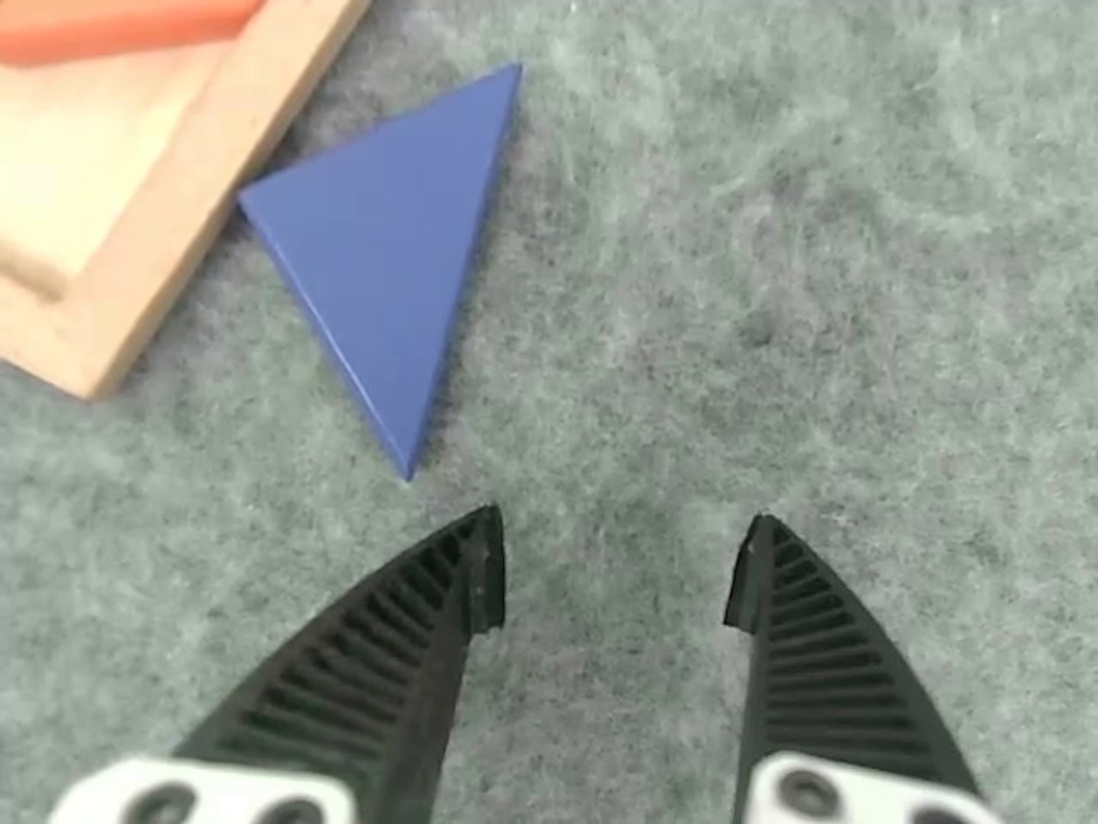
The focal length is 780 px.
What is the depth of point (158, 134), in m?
0.114
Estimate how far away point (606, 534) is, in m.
0.133
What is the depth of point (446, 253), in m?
0.116
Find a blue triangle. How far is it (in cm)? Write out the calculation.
Location: (368, 224)
Endpoints: (247, 215), (466, 273)
Size in pixels = sqrt((466 - 247)^2 + (273 - 215)^2) = 227 px
Real size: about 3.2 cm
Distance from the camera = focal length * real size / size in pixels = 780 * 3.2 / 227 = 11.0 cm
